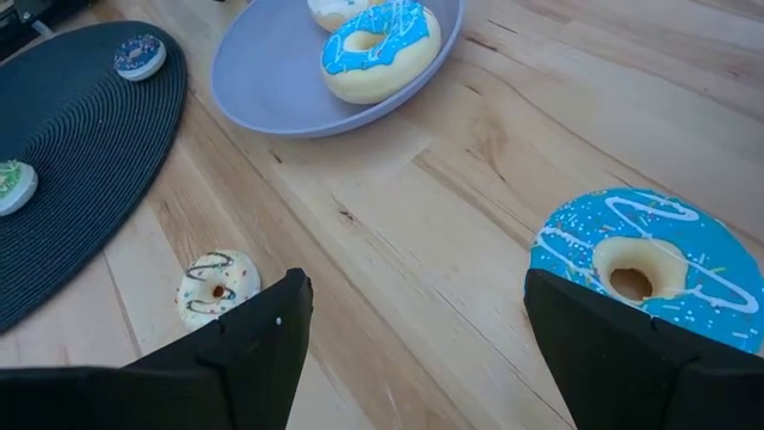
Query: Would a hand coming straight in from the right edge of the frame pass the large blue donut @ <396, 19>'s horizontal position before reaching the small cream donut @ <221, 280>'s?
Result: yes
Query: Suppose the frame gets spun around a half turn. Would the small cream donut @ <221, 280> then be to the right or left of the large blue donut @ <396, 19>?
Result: right
